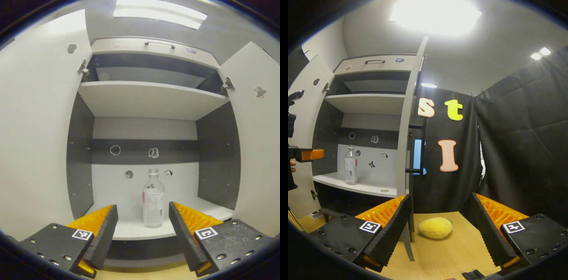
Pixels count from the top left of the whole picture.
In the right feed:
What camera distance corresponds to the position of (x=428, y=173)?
3.278 ft

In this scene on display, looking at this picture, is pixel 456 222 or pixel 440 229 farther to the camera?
pixel 456 222

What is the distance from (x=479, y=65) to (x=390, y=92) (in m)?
1.506

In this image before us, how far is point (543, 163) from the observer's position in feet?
1.584

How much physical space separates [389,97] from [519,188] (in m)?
1.010

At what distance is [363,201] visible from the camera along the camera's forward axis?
0.638 metres

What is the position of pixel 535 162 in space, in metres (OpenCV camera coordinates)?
(0.659, 0.158, 0.544)

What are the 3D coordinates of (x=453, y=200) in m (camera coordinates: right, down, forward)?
(0.220, 0.620, 0.992)

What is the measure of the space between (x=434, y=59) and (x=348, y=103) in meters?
1.470

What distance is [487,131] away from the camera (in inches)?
40.90

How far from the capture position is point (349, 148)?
0.509 m

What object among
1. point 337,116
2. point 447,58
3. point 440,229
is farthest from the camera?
point 447,58

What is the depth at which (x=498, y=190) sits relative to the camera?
0.766m

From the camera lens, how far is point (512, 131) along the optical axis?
0.760 m

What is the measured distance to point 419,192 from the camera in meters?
0.953

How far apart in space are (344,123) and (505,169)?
4.023 feet

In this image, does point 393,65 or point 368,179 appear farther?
point 368,179
